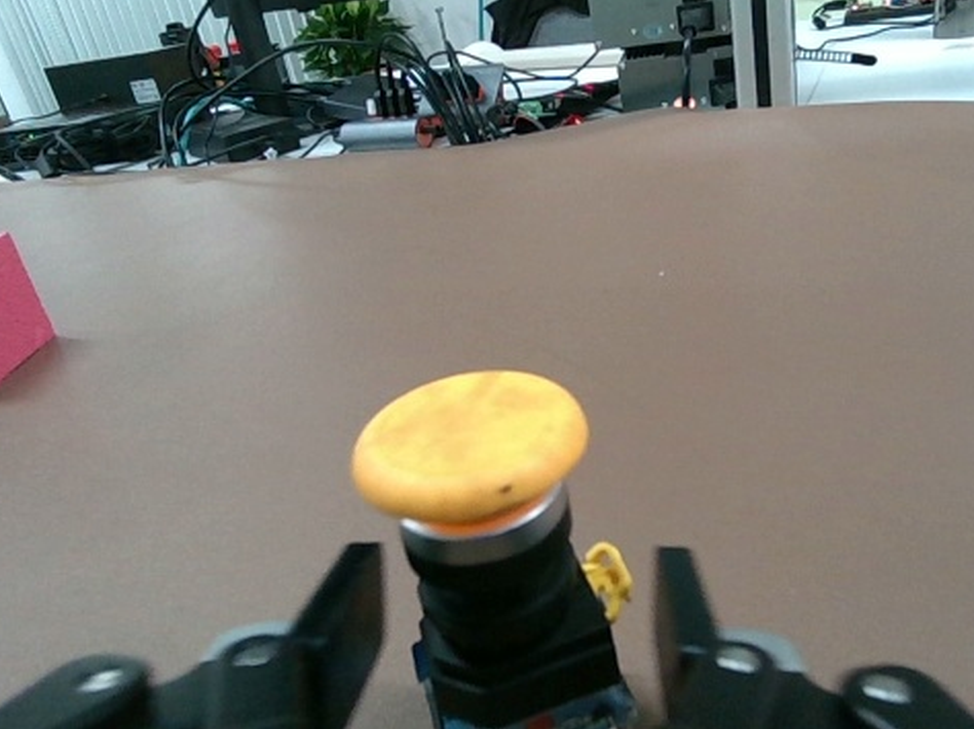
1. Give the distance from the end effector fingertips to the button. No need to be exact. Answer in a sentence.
I estimate 6 cm.
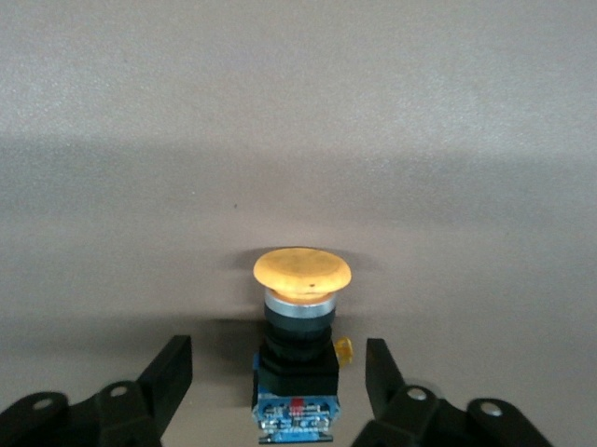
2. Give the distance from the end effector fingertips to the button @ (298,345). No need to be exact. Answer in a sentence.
I estimate 3 cm.
